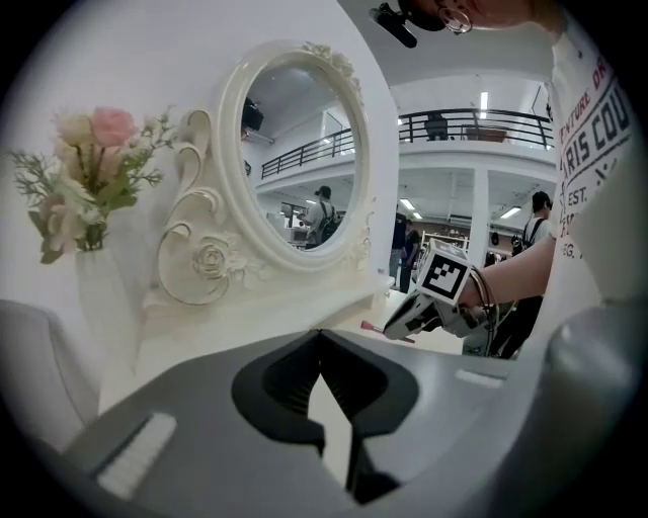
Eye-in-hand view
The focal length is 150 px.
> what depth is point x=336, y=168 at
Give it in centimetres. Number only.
316.0
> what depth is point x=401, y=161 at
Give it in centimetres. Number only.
246.1
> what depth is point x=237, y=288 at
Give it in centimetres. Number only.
26.2
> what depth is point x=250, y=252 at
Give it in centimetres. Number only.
26.9
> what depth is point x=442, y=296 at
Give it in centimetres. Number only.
18.2
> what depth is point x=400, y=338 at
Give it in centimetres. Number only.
24.4
